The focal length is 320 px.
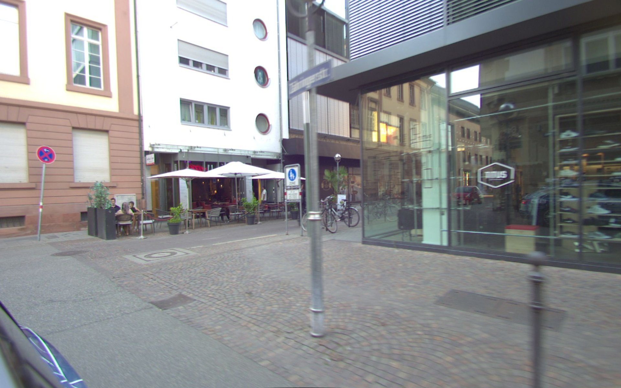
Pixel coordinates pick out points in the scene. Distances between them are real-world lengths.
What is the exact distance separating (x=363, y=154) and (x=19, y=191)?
12.5 m

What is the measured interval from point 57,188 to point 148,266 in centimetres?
482

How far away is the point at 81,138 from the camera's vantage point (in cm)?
1331

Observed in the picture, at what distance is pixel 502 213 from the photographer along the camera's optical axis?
19.1 feet

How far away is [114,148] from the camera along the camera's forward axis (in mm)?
13978

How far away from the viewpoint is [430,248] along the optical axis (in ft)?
22.4

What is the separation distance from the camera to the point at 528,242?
5.75 meters

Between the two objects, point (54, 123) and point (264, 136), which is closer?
point (54, 123)

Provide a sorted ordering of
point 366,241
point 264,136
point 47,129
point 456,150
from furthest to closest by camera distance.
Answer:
1. point 264,136
2. point 47,129
3. point 366,241
4. point 456,150

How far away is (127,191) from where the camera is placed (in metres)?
14.3

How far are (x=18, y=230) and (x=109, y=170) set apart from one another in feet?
12.3

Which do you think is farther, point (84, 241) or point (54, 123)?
point (54, 123)

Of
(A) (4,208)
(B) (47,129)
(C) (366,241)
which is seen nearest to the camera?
(C) (366,241)

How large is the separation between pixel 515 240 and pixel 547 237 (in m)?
0.54

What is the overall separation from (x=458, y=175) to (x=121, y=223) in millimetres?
10687

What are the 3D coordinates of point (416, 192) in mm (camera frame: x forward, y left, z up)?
(7453, -2554, 17)

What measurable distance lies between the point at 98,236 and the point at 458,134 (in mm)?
11238

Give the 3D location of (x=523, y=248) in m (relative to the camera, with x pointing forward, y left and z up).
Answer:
(5.80, -3.91, -0.97)

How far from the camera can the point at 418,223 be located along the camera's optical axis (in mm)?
7339

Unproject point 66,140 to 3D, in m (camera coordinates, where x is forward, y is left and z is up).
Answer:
(12.79, 9.49, 2.02)

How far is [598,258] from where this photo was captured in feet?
16.4

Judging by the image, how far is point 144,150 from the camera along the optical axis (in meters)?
14.9

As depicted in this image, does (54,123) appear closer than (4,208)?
No
